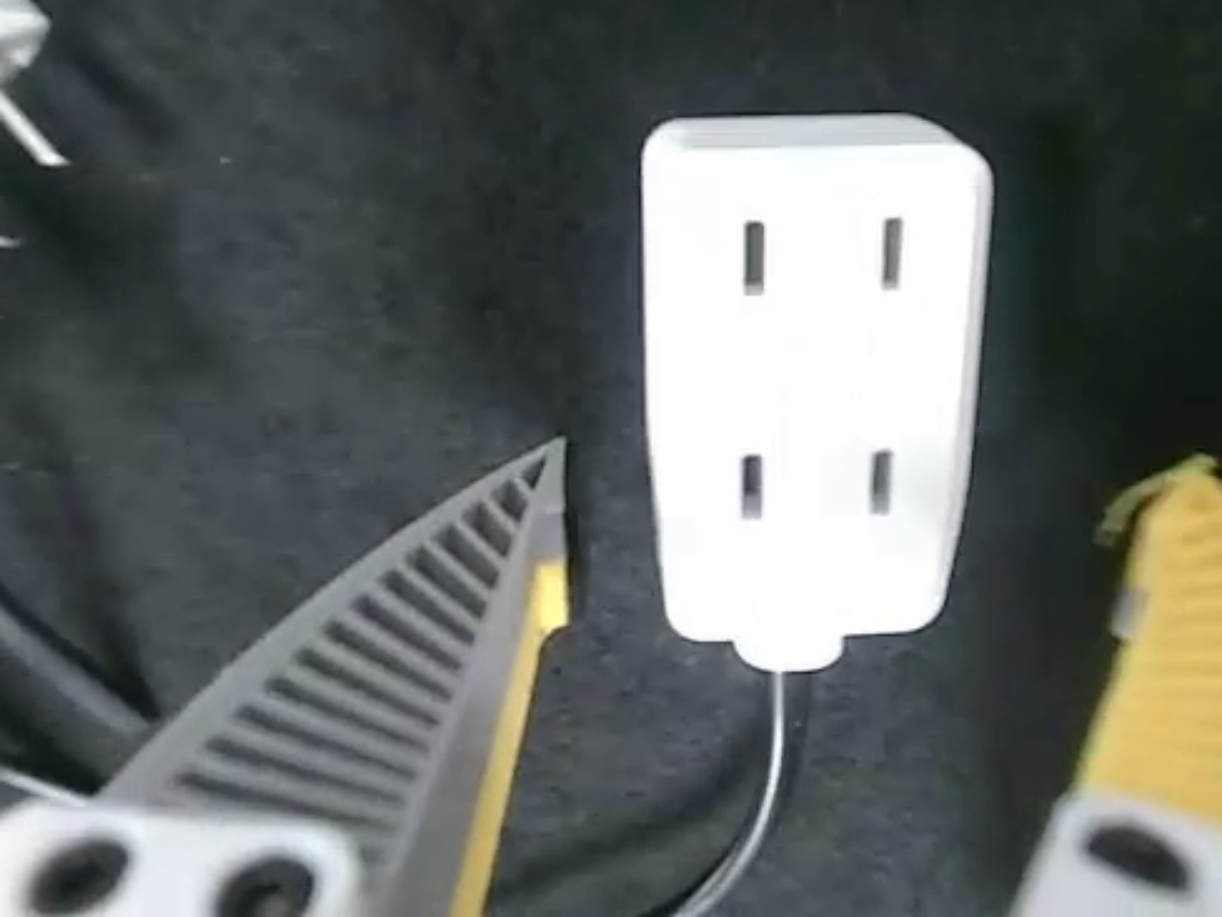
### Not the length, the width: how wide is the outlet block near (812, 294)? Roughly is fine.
3 centimetres

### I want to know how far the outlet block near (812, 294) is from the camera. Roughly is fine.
11 centimetres

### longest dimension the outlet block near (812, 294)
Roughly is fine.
6 centimetres

